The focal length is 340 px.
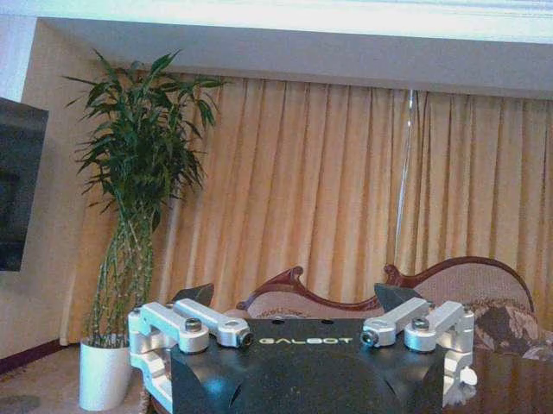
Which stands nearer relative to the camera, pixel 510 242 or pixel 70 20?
pixel 70 20

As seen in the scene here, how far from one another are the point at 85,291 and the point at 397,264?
7.979 ft

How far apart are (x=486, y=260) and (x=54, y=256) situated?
2930mm

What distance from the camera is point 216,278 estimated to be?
2.594 metres

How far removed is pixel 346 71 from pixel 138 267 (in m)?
1.944

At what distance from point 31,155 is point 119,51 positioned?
103.1cm

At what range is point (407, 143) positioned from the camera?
2621 millimetres

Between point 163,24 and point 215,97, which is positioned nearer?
point 163,24

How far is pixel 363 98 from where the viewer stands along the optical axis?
2.691 m

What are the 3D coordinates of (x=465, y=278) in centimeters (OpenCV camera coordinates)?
(107.4, 38.5, 194.5)

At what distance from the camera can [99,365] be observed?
6.028ft

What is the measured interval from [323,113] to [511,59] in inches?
49.19

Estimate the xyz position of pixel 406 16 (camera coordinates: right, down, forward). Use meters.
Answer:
(0.721, -1.100, 1.902)

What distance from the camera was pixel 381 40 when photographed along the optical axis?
1.976 metres

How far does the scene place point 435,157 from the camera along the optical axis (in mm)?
2614

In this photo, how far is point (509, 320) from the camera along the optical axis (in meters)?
1.670

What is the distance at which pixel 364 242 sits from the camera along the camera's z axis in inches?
101.23

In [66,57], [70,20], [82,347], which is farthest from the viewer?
[66,57]

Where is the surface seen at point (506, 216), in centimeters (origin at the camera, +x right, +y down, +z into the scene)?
(169.9, 3.5, 251.3)

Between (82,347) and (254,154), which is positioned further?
(254,154)

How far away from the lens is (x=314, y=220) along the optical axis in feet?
8.577

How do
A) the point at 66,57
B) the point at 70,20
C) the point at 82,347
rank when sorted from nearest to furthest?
the point at 82,347
the point at 70,20
the point at 66,57

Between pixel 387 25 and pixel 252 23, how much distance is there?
2.531 feet
